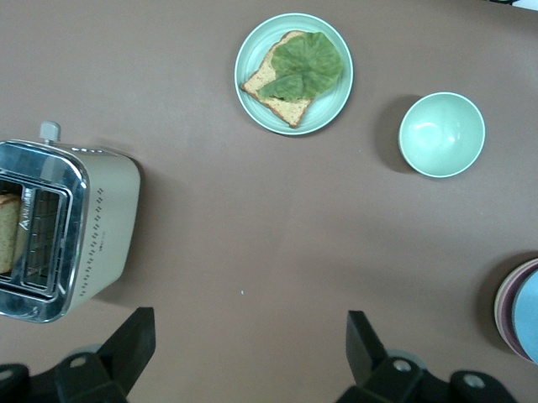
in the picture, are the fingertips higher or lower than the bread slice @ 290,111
Lower
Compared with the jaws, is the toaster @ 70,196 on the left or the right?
Left
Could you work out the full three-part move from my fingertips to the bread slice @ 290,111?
1.6 inches right, then 7.3 inches up, then 15.9 inches forward
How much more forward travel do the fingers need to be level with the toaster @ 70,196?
10.6 inches
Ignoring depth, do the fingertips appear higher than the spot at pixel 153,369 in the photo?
Yes
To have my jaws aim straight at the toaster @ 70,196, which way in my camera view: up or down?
Up
